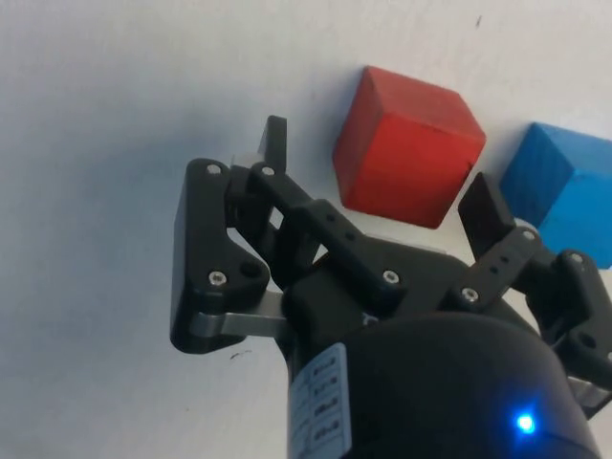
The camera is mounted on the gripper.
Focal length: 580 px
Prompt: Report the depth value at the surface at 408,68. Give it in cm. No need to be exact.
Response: 28

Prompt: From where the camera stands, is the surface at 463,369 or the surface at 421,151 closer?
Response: surface at 463,369

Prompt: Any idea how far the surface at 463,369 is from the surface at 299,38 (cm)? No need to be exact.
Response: 20

